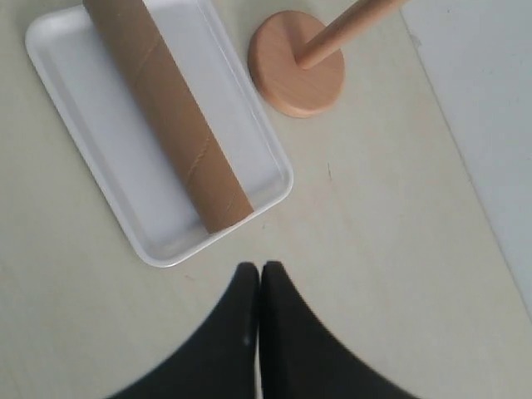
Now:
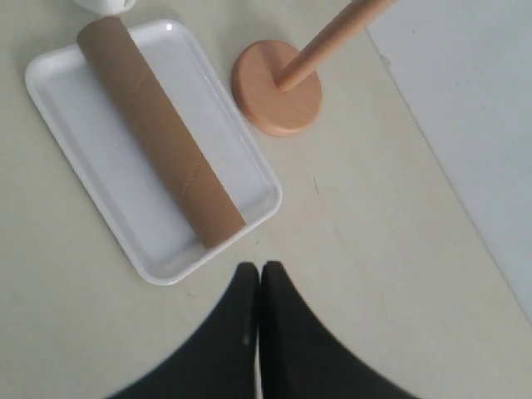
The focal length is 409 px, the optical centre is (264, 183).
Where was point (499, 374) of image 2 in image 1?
[501, 377]
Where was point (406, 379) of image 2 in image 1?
[407, 377]
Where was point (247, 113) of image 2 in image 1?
[262, 90]
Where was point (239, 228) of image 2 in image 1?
[246, 214]
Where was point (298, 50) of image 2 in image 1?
[324, 24]
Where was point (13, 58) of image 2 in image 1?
[15, 15]
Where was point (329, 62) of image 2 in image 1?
[355, 39]
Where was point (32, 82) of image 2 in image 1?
[33, 44]
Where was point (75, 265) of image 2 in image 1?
[71, 242]
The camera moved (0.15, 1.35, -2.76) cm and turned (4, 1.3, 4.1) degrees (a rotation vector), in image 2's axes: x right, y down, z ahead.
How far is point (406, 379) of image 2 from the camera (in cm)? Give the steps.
In image 1: (407, 377)
Lens distortion: small
Without the rotation = (407, 377) rotated by (-4, -1.3, -4.1) degrees = (416, 401)
Disparity in y = 401 − 379 = 22 px
Pixels from centre = 401 − 183 = 218 px
Depth = (focal length × move down − pixels from centre × move ahead) ÷ disparity = (409 × 1.35 − 218 × (-2.76)) ÷ 22 = (552.15 − (-601.68)) ÷ 22 = 1153.83 ÷ 22 = 52.4 cm
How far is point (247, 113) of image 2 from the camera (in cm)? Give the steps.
In image 1: (262, 90)
Lens distortion: small
Without the rotation = (262, 90) rotated by (-4, -1.3, -4.1) degrees = (247, 120)
Disparity in y = 120 − 113 = 7 px, too small to triangulate
Estimated depth ≈ 50.9 cm
